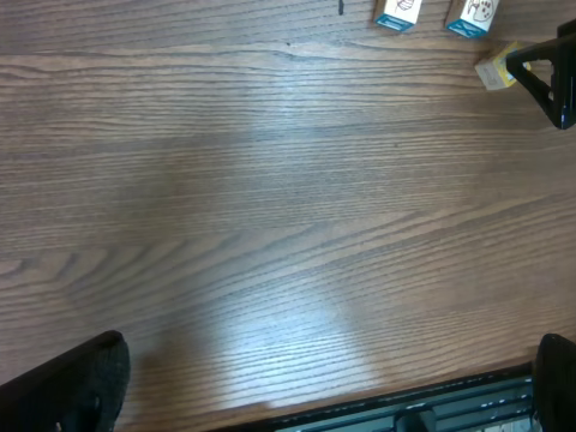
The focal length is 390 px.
How far off is the surface at (275, 407) from whoever took this picture? Tell me briefly.
=> Its depth is about 41.4 centimeters.
Camera-to-surface at (78, 303) range? Tell me briefly.
=> Around 36.7 centimeters.
Give me the range from the camera to the surface at (526, 40). Tell me briefly.
=> Estimated at 36.0 centimeters.
